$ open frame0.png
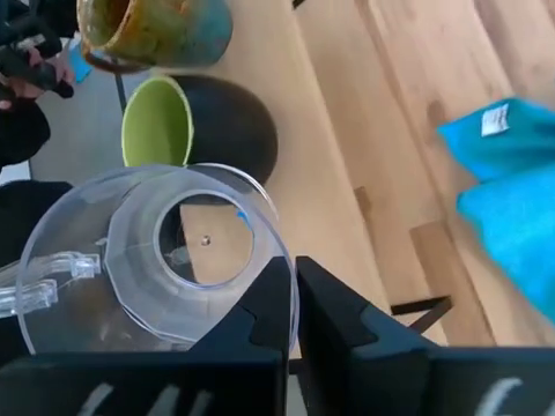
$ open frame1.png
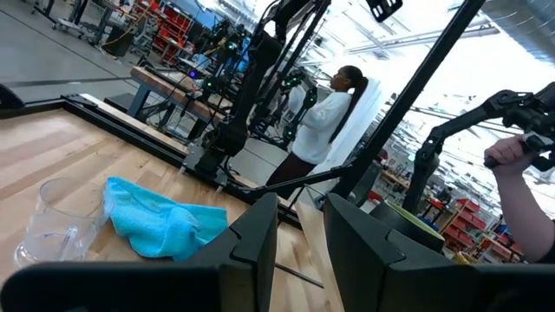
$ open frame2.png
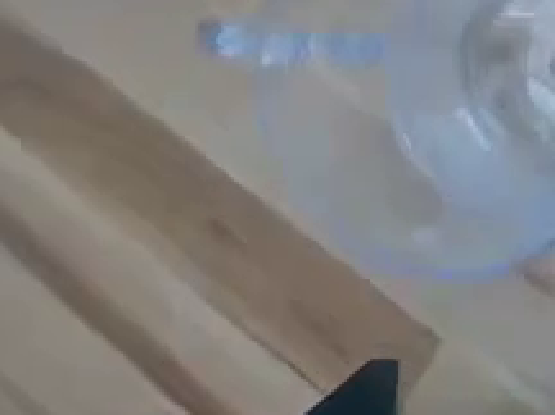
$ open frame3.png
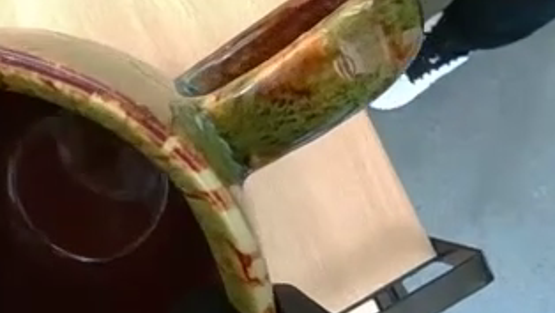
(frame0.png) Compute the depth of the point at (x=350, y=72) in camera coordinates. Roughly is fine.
45 cm
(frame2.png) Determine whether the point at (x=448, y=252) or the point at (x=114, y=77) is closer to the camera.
the point at (x=448, y=252)
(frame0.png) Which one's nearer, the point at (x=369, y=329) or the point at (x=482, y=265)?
the point at (x=369, y=329)
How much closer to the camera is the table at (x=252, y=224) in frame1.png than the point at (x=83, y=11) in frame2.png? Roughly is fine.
23 cm
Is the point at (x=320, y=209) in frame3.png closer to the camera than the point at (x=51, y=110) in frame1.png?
yes
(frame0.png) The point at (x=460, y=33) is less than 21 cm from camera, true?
no
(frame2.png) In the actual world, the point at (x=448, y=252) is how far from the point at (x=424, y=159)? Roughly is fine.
3 cm
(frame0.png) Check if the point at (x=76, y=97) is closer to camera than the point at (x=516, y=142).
no
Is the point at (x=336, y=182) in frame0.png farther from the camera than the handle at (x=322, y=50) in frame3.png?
yes
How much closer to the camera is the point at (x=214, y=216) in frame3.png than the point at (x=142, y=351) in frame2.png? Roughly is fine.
24 cm
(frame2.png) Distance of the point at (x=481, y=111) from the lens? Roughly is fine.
23 cm
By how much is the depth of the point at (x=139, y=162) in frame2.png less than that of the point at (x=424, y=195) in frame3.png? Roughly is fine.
94 cm
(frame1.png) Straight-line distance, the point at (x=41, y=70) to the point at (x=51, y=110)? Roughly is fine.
330 cm
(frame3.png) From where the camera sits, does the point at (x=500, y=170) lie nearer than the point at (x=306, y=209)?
no
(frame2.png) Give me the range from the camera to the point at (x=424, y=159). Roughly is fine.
24 cm
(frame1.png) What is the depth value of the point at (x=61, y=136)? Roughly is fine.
56 cm
